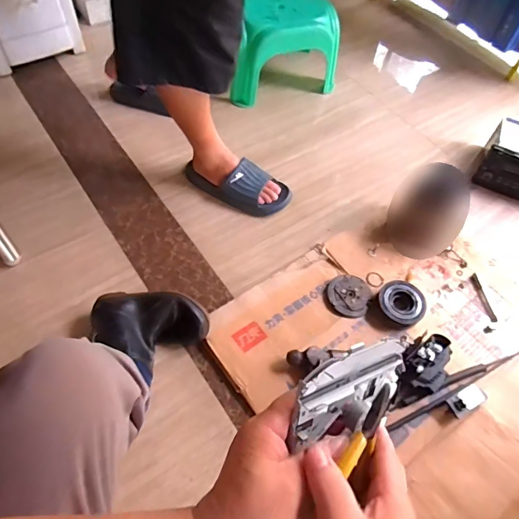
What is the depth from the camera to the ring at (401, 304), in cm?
90.6
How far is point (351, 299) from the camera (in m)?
0.92
